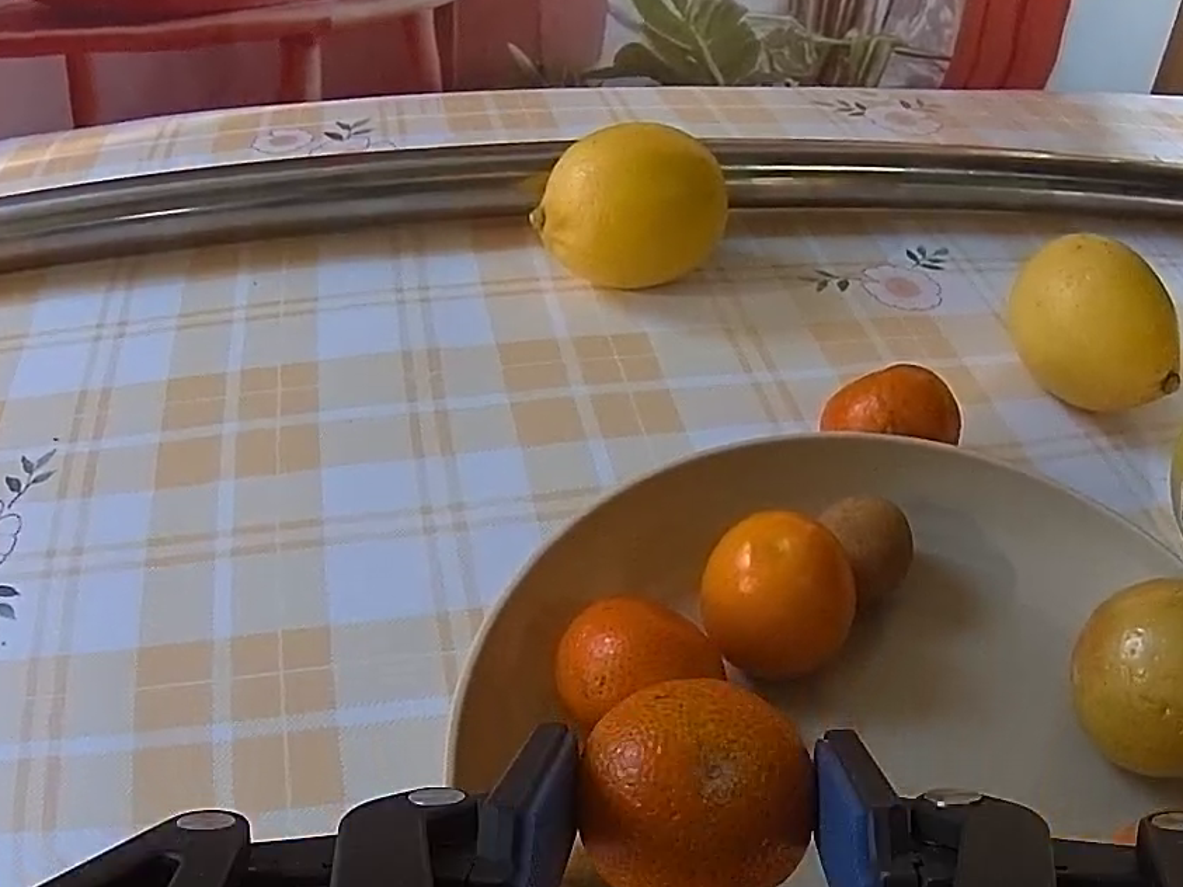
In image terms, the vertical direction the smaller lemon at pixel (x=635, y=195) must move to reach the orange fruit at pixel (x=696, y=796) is down.
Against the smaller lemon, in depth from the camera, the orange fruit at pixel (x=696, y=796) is closer.
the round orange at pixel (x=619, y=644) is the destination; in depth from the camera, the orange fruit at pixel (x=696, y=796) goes farther
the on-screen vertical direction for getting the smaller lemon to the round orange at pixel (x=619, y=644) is down
